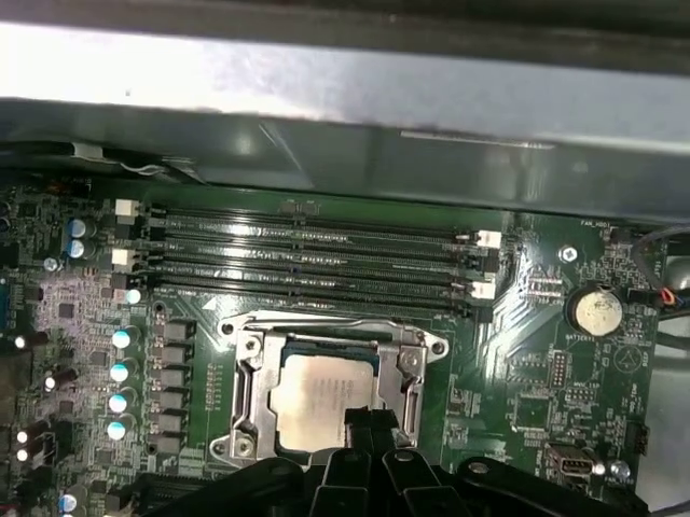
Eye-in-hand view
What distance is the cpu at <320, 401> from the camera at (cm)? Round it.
Somewhere near 19 cm.
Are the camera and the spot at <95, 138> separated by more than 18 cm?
No.
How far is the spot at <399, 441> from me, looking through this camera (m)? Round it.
It's roughly 0.13 m from the lens.
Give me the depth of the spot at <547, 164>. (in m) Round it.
It's about 0.10 m away.
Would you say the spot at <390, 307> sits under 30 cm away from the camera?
Yes.
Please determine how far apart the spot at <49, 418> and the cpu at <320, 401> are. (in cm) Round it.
Somewhere around 13 cm.
